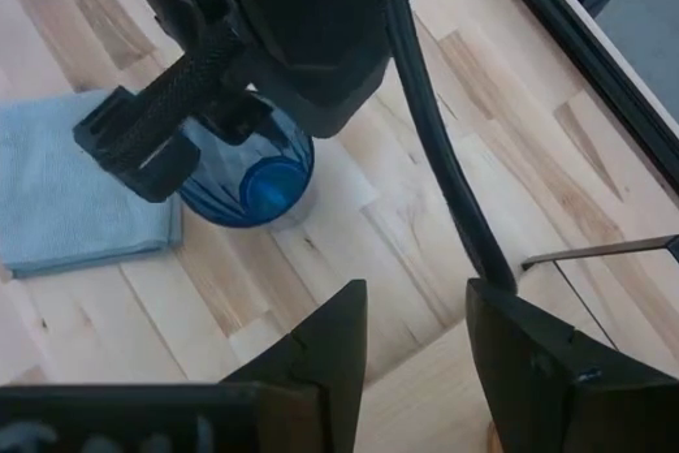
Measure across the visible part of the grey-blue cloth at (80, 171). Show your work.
Actual size ≈ 15.2 cm
Edges: (70, 95), (94, 264)
Size in pixels = √((94 - 70)² + (264 - 95)²) = 171 px
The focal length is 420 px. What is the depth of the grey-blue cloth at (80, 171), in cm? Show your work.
Depth = focal length × actual size / size in pixels = 420 × 15.2 / 171 = 37.3 cm
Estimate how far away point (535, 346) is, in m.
0.068
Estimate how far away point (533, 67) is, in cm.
40.0
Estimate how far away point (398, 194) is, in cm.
37.9
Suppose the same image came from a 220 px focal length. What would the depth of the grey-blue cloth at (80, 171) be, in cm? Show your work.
Depth = focal length × actual size / size in pixels = 220 × 15.2 / 171 = 19.6 cm
